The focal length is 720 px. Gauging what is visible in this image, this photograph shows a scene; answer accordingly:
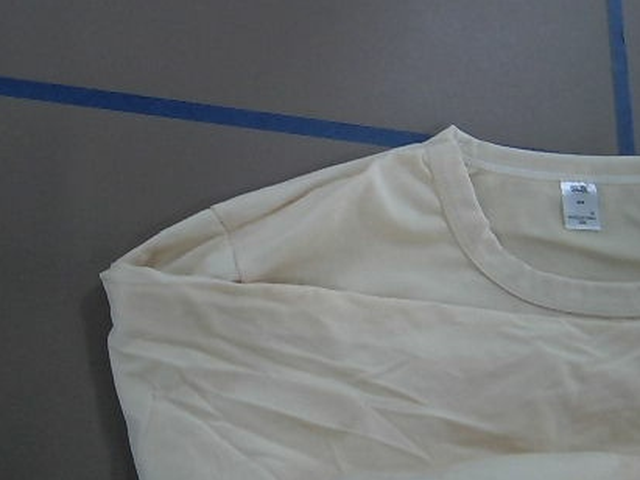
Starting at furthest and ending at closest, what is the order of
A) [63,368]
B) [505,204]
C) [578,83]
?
[578,83]
[505,204]
[63,368]

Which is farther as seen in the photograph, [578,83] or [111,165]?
[578,83]

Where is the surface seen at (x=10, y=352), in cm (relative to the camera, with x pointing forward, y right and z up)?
(32.7, -14.3, -5.2)

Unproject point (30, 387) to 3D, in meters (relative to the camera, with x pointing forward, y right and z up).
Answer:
(0.326, -0.132, -0.068)

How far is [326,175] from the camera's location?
37.1 cm

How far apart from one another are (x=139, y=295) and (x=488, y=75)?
0.225 meters

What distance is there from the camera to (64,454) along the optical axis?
32.3cm

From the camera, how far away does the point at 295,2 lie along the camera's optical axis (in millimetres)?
395

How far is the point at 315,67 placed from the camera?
0.389m

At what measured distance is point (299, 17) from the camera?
394 millimetres

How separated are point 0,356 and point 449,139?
0.246 metres

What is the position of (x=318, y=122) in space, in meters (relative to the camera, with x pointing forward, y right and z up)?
(0.383, -0.001, 0.062)

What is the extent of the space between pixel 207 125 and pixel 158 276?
8.4 cm

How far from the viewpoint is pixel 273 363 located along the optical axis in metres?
0.347

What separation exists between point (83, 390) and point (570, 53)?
32.1 cm

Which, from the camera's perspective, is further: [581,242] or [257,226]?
[581,242]

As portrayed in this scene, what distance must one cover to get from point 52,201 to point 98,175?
0.085 ft

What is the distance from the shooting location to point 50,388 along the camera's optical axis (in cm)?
32.8

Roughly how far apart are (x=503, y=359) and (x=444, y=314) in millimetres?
35

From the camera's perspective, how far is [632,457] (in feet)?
1.196

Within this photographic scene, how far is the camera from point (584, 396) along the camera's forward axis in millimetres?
370

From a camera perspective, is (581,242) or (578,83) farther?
(578,83)

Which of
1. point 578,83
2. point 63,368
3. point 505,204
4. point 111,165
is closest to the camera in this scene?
point 63,368
